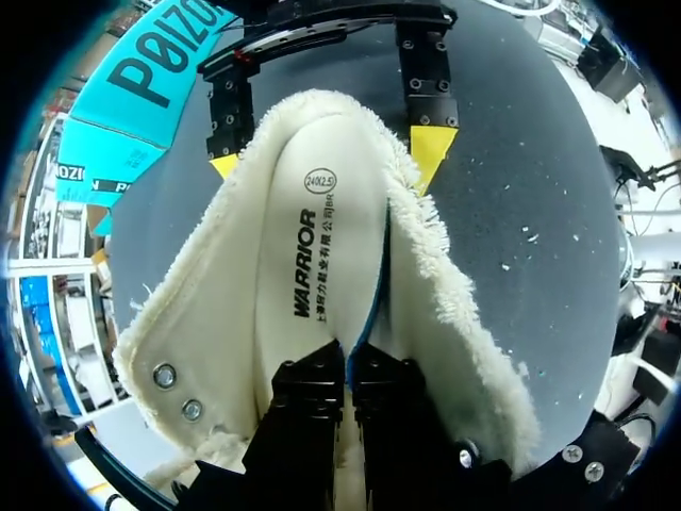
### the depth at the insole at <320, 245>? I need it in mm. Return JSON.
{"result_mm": 104}

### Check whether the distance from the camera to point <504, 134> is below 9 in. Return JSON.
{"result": true}

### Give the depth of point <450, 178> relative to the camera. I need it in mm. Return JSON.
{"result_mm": 105}

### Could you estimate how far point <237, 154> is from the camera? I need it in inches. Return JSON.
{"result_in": 3.5}

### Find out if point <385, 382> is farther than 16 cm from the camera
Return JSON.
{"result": false}

